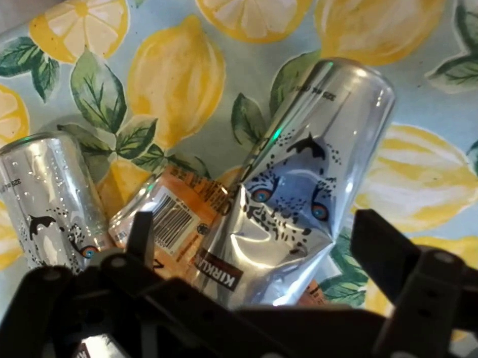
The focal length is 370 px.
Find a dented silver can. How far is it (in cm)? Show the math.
Pixel: (295, 180)
Endpoints: (246, 161), (344, 213)
Span in pixels = √((344 − 246)² + (213 − 161)²) = 111 px
True span ≈ 5.6 cm
Depth = focal length × true span ÷ span in pixels = 370 × 5.6 ÷ 111 = 18.7 cm
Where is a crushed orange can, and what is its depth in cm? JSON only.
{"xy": [178, 222], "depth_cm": 22.4}
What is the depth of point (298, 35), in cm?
24.5
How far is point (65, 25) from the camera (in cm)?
27.4
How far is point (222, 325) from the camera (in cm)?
8.1
